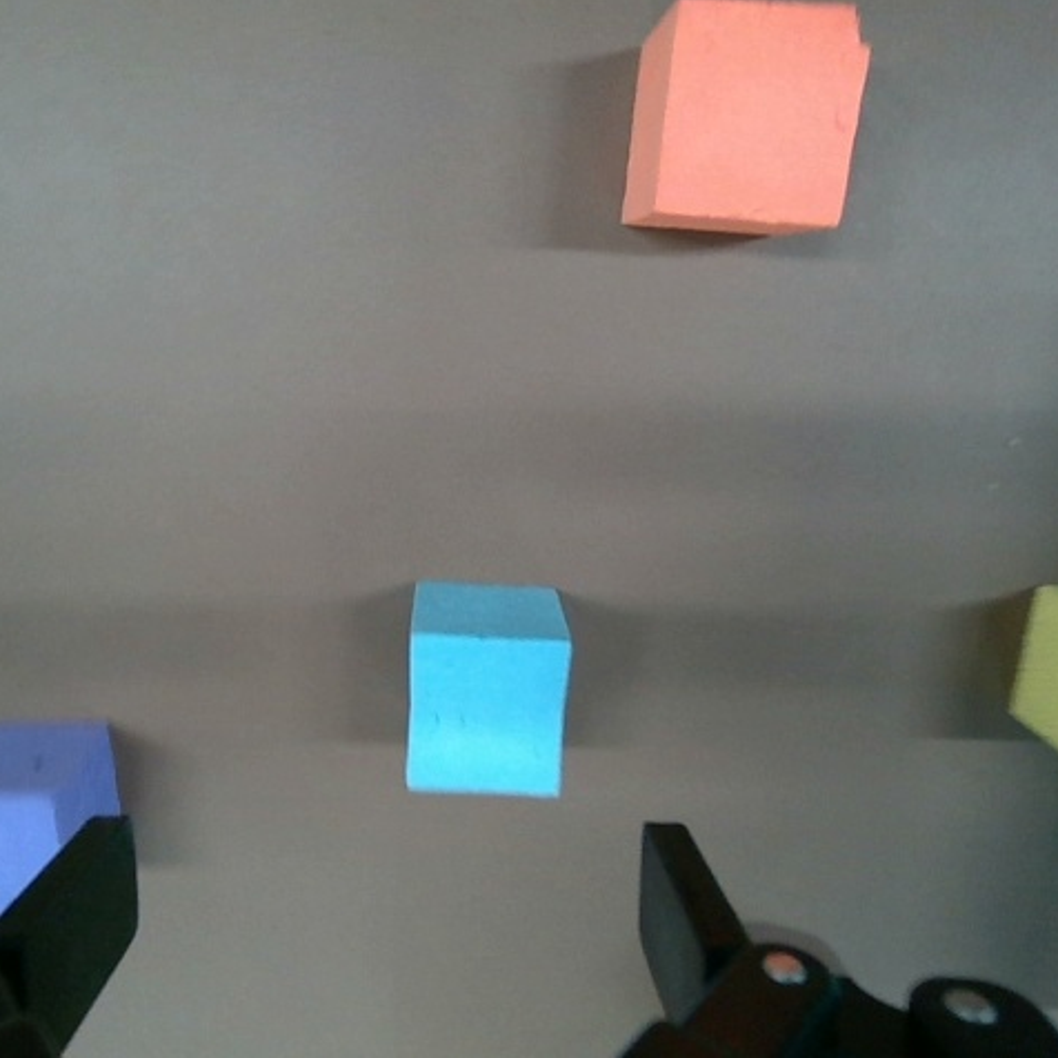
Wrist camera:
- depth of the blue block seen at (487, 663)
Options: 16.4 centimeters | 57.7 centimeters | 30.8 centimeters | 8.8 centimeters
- 30.8 centimeters
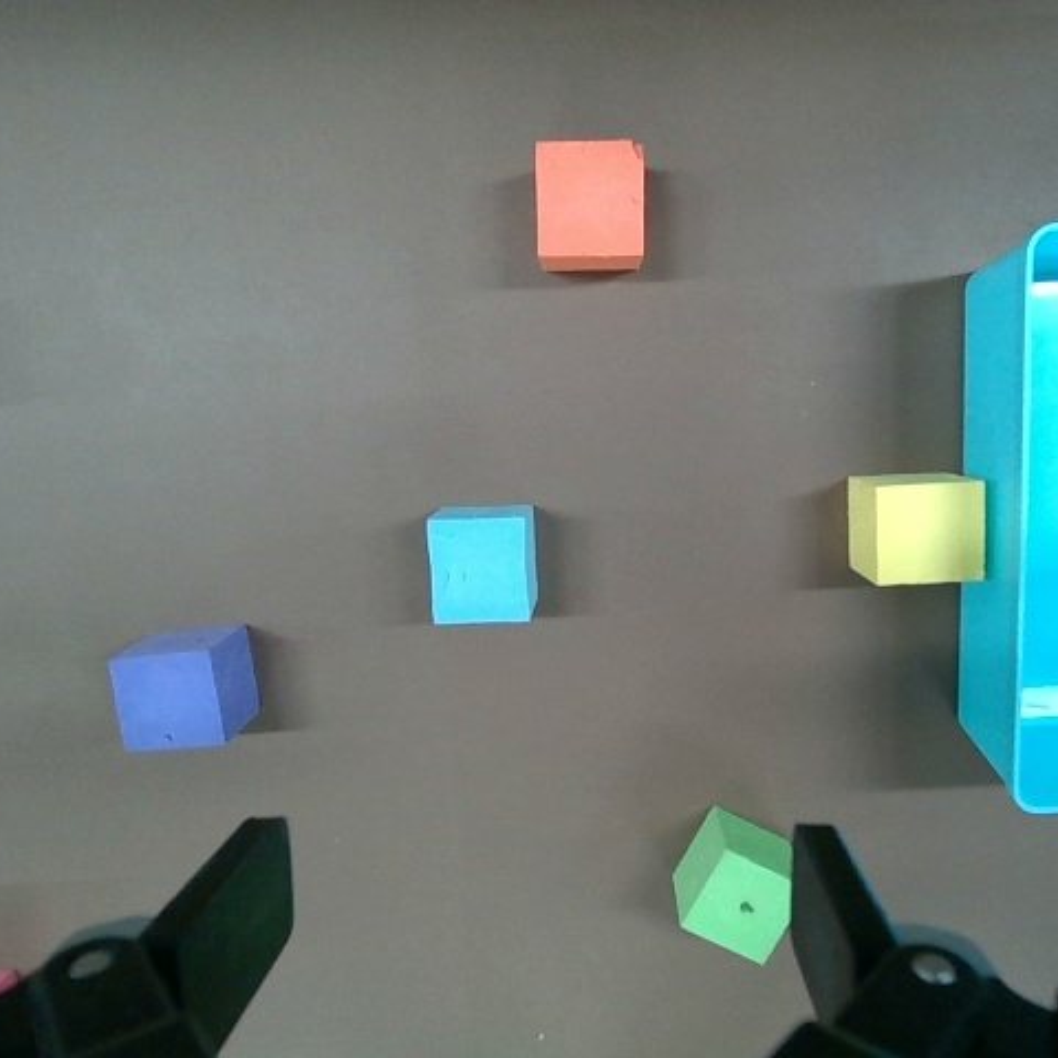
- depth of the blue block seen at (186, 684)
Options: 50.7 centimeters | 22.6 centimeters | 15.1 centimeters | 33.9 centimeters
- 50.7 centimeters
